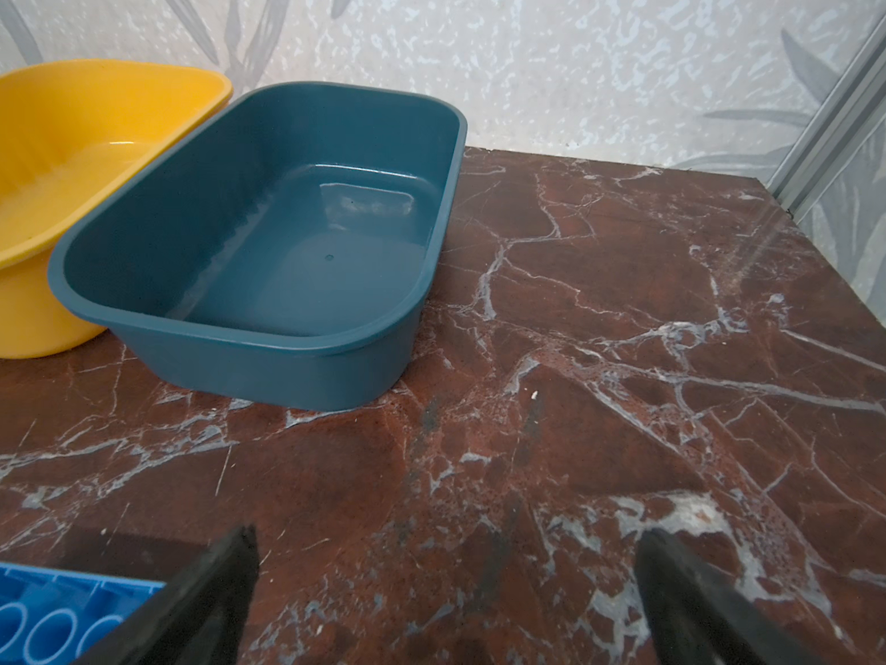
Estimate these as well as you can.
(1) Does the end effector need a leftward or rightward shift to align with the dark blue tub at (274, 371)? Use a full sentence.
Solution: Relative to my fingers, the dark blue tub is on my left.
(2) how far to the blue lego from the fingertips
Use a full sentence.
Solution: The distance from the fingertips to the blue lego is 6 inches.
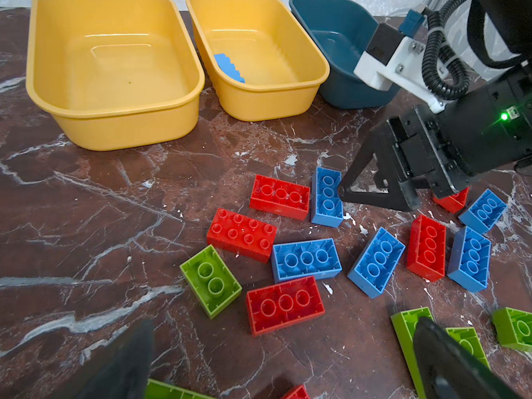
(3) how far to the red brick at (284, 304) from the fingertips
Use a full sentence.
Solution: The distance from the fingertips to the red brick at (284, 304) is 6 inches.
